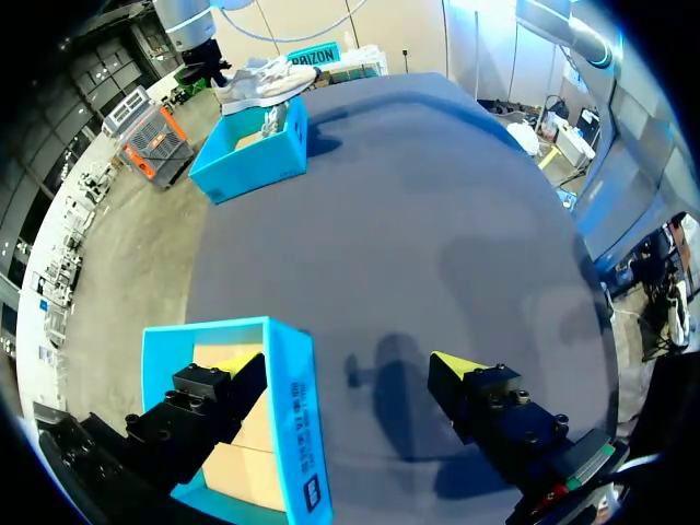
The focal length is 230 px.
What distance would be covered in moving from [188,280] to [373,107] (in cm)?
175.7

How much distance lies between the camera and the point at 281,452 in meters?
0.19

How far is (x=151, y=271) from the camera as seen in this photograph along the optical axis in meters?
1.74

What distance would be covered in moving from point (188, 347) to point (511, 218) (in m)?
0.74

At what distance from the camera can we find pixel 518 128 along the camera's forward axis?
4.251ft

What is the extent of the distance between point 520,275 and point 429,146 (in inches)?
15.51

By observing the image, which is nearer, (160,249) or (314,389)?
(314,389)

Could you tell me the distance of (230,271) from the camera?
47.9 centimetres

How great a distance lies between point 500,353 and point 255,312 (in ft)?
1.48

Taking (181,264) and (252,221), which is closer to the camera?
(252,221)

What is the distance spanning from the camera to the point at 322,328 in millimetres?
383

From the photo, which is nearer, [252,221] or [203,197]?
[252,221]

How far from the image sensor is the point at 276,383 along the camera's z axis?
0.755ft

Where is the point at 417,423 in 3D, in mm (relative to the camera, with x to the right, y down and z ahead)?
(106, 239, 285)

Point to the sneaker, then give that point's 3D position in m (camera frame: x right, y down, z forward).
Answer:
(264,82), at (-0.185, -0.409, 0.362)

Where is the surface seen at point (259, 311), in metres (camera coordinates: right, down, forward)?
(-0.171, 0.084, 0.422)

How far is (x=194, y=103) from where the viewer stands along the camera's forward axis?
13.888 feet

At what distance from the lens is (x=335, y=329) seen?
378 mm
